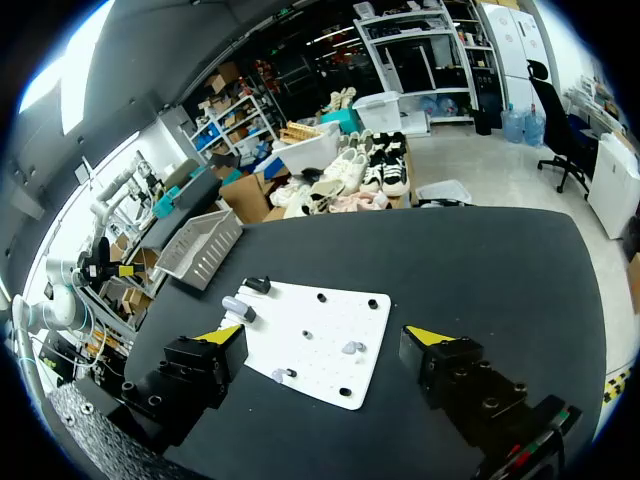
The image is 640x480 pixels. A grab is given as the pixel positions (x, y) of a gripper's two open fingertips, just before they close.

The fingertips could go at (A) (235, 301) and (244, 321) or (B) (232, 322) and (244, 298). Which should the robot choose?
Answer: B

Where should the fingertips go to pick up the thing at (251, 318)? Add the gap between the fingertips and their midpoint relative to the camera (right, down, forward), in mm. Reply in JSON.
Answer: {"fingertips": [[238, 323], [249, 301]], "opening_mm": 45, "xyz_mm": [-141, 108, 341]}

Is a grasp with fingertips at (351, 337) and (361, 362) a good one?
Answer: Yes

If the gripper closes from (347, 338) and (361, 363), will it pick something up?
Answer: Yes

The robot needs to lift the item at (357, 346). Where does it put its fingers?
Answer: [[348, 338], [362, 361]]

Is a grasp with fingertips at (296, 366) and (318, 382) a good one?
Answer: No

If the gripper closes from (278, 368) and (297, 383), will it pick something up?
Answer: Yes

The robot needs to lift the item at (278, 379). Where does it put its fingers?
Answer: [[271, 367], [303, 389]]

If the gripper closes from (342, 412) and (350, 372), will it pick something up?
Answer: Yes

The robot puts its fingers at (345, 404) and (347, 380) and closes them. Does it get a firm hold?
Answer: Yes

